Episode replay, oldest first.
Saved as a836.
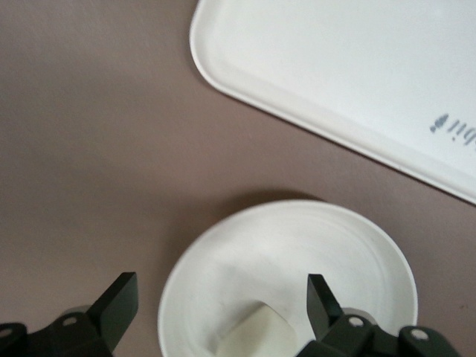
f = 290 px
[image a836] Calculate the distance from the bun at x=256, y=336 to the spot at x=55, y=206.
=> 19cm.
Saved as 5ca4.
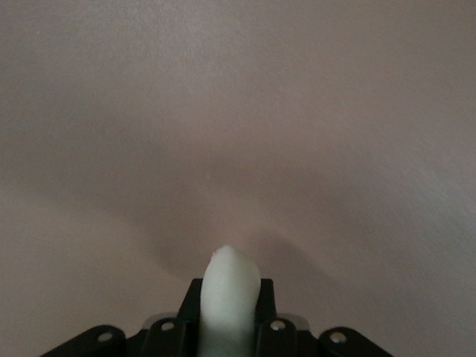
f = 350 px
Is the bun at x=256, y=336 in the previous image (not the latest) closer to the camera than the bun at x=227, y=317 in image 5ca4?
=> No.
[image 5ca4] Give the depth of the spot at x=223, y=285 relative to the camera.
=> 14cm.
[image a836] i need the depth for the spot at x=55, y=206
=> 21cm.
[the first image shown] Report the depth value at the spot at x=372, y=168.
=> 22cm.
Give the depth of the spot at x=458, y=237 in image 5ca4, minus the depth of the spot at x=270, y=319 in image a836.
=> -3cm.
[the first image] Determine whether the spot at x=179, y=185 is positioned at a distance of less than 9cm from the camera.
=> No.
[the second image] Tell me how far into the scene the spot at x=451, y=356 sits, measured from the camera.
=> 22cm.
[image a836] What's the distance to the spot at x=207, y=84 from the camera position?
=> 20cm.
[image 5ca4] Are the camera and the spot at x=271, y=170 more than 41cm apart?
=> No.
